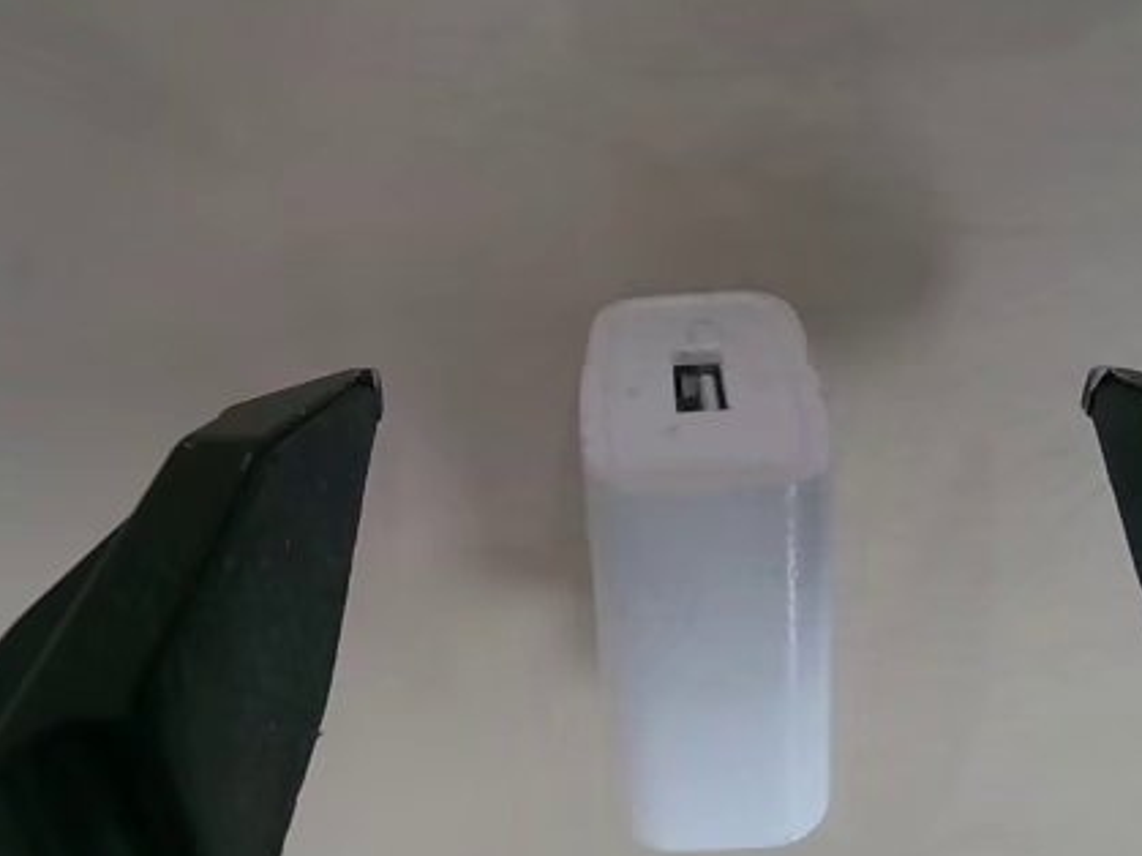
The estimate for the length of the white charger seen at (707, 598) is 57 mm.
